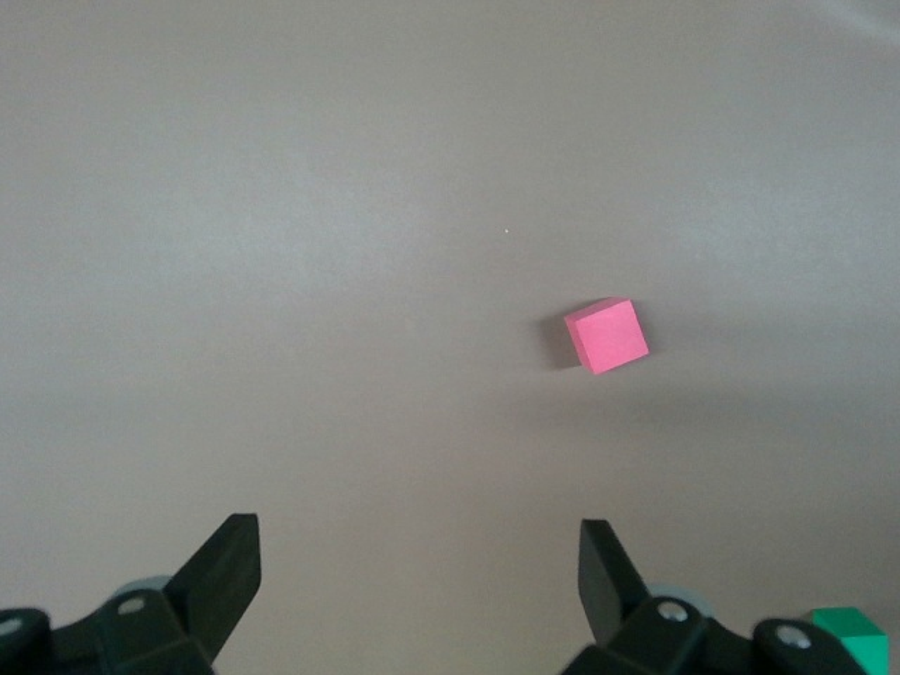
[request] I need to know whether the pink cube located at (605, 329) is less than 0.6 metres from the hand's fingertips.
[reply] Yes
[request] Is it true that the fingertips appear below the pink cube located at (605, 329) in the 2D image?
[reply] Yes
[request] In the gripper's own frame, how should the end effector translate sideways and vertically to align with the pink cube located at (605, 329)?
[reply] 0.161 metres right; 0.042 metres up
